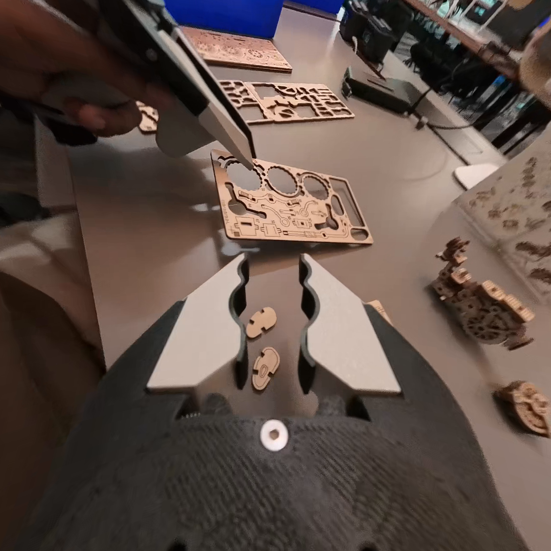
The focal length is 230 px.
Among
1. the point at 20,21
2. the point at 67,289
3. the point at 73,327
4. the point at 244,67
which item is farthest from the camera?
the point at 244,67

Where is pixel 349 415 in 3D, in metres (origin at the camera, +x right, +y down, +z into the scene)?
(0.022, 0.041, 0.067)

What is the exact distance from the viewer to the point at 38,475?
10.4 cm

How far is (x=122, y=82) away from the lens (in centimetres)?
14.4

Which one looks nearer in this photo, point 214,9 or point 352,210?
point 352,210

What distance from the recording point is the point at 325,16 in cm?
62.5

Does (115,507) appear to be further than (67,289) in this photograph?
No

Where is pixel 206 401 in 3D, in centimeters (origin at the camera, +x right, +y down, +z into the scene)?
(-1.8, 3.2, 5.9)

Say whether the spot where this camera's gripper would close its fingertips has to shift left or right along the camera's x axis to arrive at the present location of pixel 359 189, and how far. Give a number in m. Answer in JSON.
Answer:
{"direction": "right", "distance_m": 0.108}

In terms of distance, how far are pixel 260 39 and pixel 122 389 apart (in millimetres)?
600

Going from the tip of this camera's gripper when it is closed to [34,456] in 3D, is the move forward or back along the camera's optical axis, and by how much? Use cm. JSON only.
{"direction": "back", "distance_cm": 4.8}

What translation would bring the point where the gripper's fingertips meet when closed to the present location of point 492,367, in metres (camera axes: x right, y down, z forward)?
(0.209, 0.102, 0.069)

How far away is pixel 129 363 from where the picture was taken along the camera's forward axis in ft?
0.226

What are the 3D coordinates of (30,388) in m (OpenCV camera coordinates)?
(-0.119, 0.055, 0.112)

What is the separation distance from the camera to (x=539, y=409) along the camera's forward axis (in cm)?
19.1

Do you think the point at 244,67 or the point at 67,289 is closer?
the point at 67,289

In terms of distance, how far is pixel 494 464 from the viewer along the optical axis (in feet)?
0.581

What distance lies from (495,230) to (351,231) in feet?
0.731

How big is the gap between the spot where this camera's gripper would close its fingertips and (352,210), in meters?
0.162

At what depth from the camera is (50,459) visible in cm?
10.9

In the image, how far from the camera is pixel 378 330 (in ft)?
0.265

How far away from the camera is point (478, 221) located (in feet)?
1.047

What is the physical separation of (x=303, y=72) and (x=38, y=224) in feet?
1.536

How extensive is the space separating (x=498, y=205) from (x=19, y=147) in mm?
1599

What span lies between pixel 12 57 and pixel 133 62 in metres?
0.065

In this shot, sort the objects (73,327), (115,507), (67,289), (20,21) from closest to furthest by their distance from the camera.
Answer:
1. (115,507)
2. (20,21)
3. (73,327)
4. (67,289)

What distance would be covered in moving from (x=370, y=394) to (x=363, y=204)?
0.266m
